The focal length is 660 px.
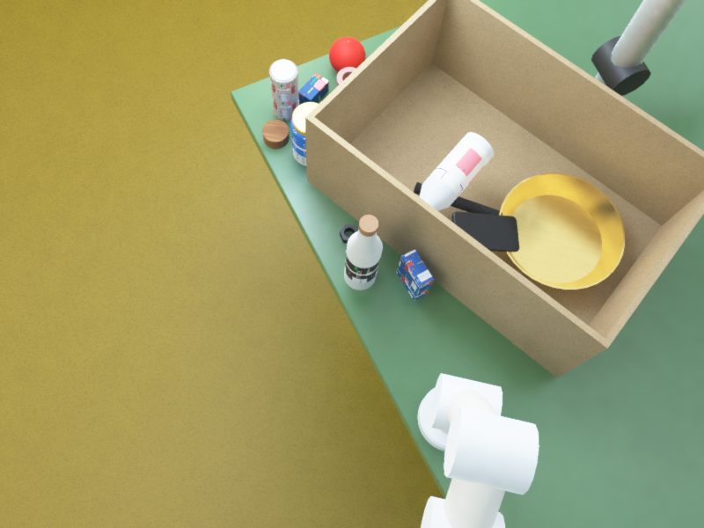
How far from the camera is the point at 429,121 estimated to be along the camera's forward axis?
1362 millimetres

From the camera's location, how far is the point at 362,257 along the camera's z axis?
108.5cm

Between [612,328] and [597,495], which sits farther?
[597,495]

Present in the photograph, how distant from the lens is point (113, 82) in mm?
2307

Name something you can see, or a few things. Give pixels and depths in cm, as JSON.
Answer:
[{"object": "can", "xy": [284, 88], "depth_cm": 124.3}, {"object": "phone", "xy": [490, 230], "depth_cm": 120.3}, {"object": "pan", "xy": [560, 230], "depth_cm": 128.2}, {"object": "bottle", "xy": [456, 172], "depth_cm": 116.9}]

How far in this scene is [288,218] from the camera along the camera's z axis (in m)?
2.151

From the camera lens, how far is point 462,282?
3.797 ft

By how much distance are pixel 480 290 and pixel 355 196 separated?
0.921ft

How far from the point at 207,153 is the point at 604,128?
1394mm

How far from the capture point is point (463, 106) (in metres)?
1.379

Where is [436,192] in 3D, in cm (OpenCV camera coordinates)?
(15.0, -12.7, 116.2)

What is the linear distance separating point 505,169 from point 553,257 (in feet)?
0.676

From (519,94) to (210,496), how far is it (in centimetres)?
133.1

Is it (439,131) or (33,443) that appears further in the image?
(33,443)

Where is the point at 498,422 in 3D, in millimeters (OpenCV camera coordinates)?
(174, 188, 782)

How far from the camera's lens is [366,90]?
3.975ft

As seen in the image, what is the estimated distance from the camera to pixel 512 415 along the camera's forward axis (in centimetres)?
115.4

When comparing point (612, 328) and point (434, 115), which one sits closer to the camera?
point (612, 328)
